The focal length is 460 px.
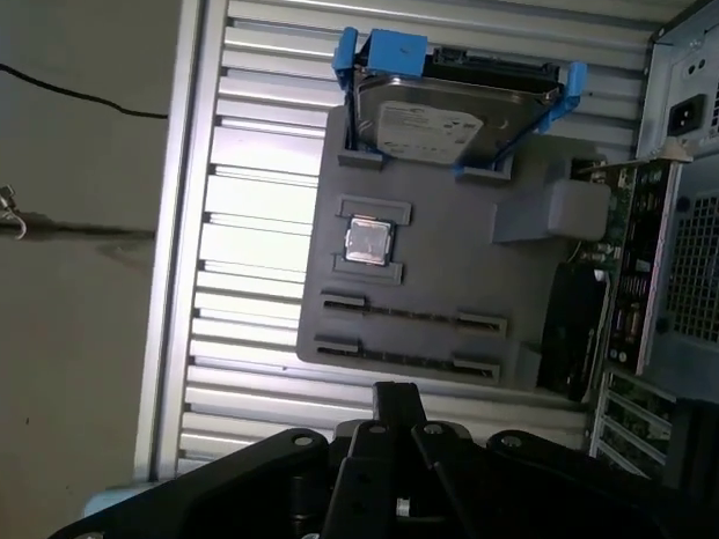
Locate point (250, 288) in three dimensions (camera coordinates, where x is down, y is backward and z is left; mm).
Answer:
(16, -374, 89)

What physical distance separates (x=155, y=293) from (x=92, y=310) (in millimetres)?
969

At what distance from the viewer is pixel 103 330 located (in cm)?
118.1

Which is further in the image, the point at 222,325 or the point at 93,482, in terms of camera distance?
the point at 93,482

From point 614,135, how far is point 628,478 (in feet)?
1.147

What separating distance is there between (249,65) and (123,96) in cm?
98.5

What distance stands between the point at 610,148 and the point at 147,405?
0.432 metres

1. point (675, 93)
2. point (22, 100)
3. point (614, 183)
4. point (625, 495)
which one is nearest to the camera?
point (625, 495)

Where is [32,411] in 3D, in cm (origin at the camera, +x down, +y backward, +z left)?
(37.2, -119.0, 85.6)

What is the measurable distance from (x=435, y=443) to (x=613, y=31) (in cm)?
39.4

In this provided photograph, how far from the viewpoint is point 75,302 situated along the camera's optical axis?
117.9 centimetres

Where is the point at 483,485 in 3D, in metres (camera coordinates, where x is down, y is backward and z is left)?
(0.040, -0.084, -0.023)

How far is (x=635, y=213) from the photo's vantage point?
35.1cm

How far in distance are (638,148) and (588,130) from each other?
41mm

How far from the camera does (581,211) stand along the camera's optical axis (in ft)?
0.747

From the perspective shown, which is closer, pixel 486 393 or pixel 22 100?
pixel 486 393

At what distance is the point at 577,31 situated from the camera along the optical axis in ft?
1.193

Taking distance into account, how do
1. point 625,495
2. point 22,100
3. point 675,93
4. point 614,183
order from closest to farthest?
point 625,495 < point 614,183 < point 675,93 < point 22,100

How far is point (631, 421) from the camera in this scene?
0.323 meters

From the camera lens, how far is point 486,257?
0.364m

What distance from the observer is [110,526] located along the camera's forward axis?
76mm

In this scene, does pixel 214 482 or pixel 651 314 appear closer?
pixel 214 482

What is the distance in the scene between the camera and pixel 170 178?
36.9 centimetres
